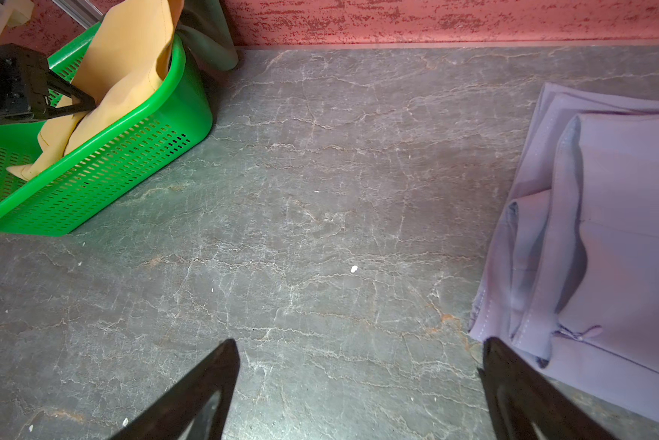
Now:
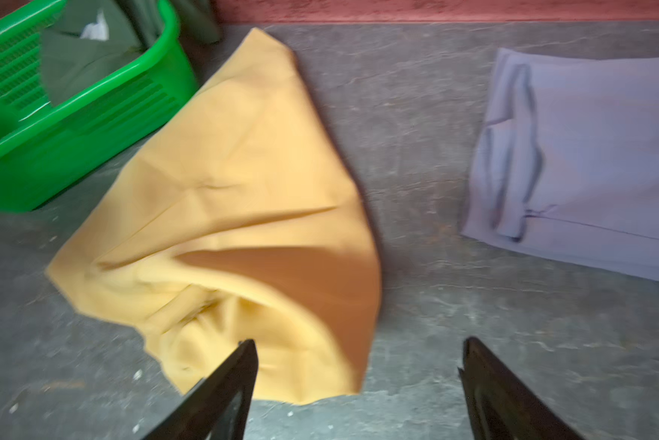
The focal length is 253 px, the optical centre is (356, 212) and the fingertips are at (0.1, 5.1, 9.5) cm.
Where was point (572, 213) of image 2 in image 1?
[622, 344]
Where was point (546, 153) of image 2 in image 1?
[589, 250]
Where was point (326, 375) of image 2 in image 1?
out of view
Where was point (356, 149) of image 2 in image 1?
[357, 203]
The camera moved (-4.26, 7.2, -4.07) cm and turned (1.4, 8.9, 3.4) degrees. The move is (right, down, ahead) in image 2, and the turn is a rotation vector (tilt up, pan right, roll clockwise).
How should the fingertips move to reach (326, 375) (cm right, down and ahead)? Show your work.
Match in image 1: out of view, so can't triangulate
Estimated depth ≈ 16.4 cm
Right of the camera ≈ -2.0 cm
Down from the camera ≈ 9.8 cm
From the fingertips = (right, down, depth) − fingertips = (-2.0, 9.8, 16.4) − (0.1, 5.1, 9.5) = (-2.1, 4.7, 6.9) cm
Would closing now pinch that exact spot? no
